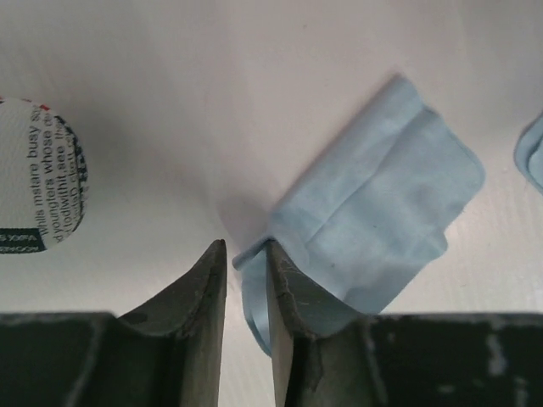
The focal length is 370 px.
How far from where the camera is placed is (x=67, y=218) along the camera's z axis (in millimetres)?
133

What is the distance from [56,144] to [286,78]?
0.302ft

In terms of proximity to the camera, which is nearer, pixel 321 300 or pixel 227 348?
pixel 321 300

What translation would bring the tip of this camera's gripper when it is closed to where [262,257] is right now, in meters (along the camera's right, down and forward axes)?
(0.006, 0.007, 0.022)

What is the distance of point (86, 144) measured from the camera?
152mm

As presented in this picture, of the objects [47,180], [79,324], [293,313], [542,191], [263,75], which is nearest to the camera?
[79,324]

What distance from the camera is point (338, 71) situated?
15.5 cm

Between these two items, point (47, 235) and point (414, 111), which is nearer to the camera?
point (47, 235)

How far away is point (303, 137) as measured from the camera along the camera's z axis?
0.526 feet

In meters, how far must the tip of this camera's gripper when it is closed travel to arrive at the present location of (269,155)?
0.04

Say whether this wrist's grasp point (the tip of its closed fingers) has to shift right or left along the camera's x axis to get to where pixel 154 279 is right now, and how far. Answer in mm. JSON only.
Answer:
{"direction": "left", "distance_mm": 45}

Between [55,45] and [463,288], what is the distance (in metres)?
0.22

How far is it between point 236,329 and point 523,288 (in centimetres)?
14.6

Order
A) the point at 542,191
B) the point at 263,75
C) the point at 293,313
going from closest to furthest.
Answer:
the point at 293,313, the point at 263,75, the point at 542,191

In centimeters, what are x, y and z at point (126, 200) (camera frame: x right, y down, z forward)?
(-6.5, -0.1, 16.0)

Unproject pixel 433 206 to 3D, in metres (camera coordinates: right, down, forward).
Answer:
(0.074, 0.001, 0.173)

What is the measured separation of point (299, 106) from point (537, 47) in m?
0.10

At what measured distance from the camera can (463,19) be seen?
154 millimetres

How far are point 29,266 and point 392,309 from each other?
177mm

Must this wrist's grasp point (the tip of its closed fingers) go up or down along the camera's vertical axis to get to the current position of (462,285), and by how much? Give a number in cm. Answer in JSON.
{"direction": "down", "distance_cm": 2.2}

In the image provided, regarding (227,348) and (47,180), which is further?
(227,348)

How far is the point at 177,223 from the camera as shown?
165 millimetres

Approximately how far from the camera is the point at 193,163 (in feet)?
0.52

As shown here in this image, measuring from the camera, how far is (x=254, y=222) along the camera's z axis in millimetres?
168

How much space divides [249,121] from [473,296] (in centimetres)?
14.2

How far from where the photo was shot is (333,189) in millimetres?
166

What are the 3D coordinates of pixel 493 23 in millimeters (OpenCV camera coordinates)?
(91, -74, 155)
